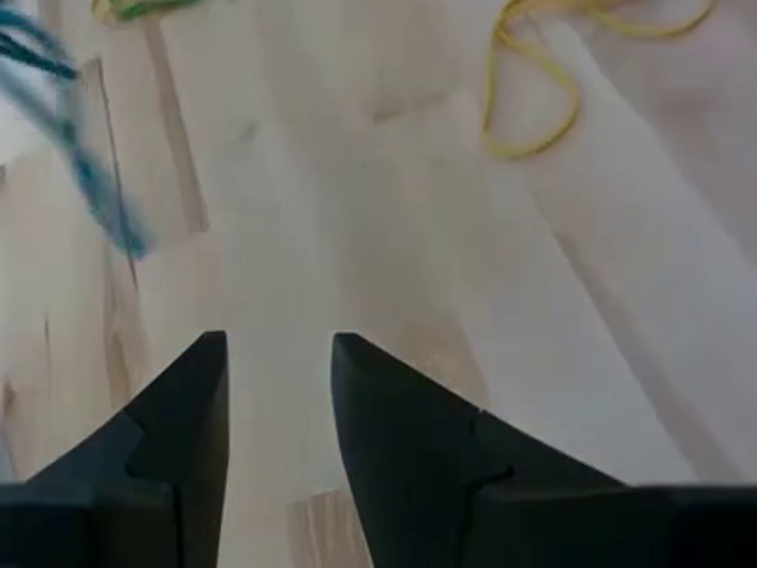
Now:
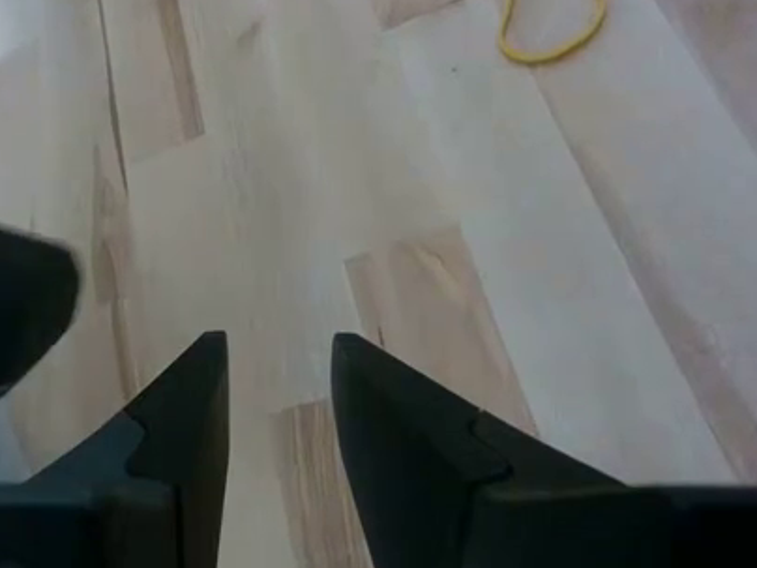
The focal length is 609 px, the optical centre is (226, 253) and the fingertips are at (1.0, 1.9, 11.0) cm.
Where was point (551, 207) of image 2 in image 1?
[544, 297]
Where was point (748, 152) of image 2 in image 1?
[723, 237]
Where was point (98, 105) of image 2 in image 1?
[107, 205]
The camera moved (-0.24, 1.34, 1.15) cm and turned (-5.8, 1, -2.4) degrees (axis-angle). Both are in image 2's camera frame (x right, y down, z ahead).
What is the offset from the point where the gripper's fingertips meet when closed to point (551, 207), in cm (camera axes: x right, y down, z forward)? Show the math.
In image 1: (544, 297)
Lens distortion: small
With the camera's turn undone = (544, 297) rotated by (5.8, -1, 2.4) degrees = (529, 248)
Parallax in y = 248 − 207 = 41 px
Pixels from centre = 248 − 253 = -5 px
Depth = (focal length × move down − pixels from centre × move ahead) ÷ parallax = (609 × 1.34 − (-5) × 1.15) ÷ 41 = (816.06 − (-5.75)) ÷ 41 = 821.81 ÷ 41 = 20.0 cm
Right of the camera = (x − centre x) × depth ÷ focal length = (551 − 226) × 20.0 ÷ 609 = 10.7 cm
Down from the camera = (y − centre y) × depth ÷ focal length = (207 − 253) × 20.0 ÷ 609 = -1.5 cm
Offset = (right, down, depth) − fingertips = (10.7, -1.5, 20.0) − (1.0, 1.9, 11.0) = (9.7, -3.4, 9.0) cm
Between the fingers? no
